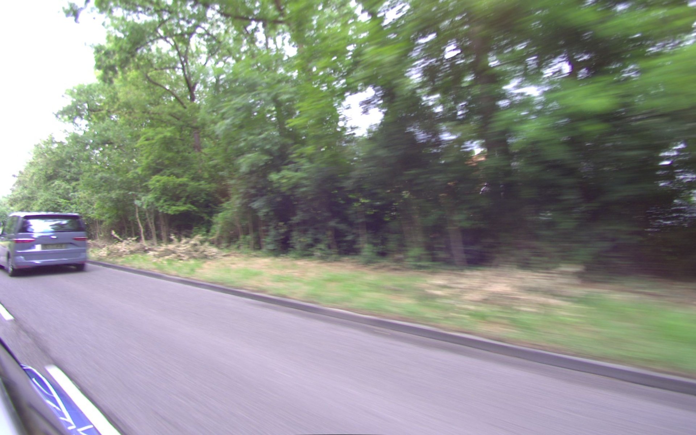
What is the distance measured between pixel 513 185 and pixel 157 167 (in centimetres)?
1635

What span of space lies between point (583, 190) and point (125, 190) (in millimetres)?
20229

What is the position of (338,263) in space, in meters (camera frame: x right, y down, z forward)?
(-0.12, 1.33, 10.46)

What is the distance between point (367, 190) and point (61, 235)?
8.39 m

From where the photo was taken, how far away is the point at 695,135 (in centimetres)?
525

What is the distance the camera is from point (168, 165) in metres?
17.9

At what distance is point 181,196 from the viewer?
1716 centimetres

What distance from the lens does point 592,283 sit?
18.6ft

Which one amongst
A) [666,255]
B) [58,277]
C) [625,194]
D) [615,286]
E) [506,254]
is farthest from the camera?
[58,277]

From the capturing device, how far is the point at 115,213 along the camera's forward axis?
2308 centimetres

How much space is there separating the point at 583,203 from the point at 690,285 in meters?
1.78

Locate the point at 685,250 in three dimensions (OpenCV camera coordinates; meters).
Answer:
(5.52, 0.54, 5.82)

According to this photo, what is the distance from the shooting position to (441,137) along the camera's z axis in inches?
297

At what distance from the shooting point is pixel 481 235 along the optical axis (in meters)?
7.92

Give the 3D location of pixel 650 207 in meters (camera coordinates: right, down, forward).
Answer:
(6.00, -0.17, 7.04)

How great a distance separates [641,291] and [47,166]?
126 feet

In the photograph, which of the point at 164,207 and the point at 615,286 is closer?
the point at 615,286

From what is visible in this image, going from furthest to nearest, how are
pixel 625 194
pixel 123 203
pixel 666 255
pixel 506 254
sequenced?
pixel 123 203 → pixel 506 254 → pixel 625 194 → pixel 666 255

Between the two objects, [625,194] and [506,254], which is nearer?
[625,194]

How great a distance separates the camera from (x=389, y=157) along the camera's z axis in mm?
8263

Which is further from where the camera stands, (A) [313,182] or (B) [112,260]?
(B) [112,260]

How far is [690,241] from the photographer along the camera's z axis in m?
6.88

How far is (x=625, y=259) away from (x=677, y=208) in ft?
6.28
